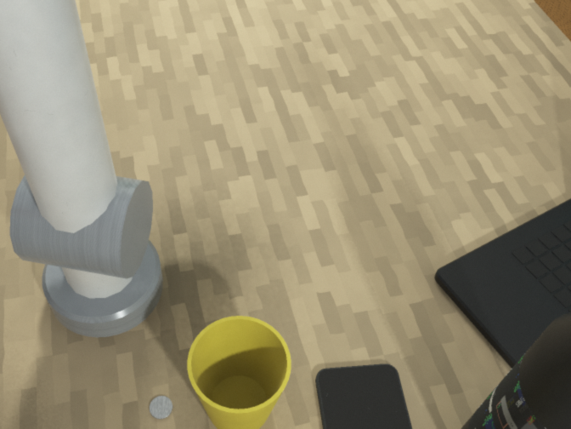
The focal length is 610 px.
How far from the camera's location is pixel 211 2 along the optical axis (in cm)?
90.3

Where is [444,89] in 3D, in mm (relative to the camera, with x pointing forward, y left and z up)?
(810, -209, 163)

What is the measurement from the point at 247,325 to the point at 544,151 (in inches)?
18.13

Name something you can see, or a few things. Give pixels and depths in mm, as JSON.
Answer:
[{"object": "coin", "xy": [161, 407], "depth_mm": 521}, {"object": "cup", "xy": [239, 371], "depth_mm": 537}]

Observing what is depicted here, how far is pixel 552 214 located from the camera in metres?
0.672

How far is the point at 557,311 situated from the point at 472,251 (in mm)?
97

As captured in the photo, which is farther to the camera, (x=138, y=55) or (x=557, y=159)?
(x=138, y=55)

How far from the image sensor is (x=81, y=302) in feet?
1.773

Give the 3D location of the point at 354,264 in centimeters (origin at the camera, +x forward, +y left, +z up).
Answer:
(62.9, -7.1, -5.1)

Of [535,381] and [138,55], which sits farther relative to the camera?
[138,55]

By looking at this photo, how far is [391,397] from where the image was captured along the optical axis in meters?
0.535

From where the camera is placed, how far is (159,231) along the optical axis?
2.091 ft

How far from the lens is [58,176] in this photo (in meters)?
0.415

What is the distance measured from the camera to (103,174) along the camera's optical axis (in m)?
0.442

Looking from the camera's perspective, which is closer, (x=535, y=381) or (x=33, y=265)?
(x=535, y=381)

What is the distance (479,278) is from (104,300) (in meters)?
0.363

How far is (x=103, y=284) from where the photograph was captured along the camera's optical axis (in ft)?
1.736

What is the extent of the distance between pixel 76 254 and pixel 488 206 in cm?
44.7
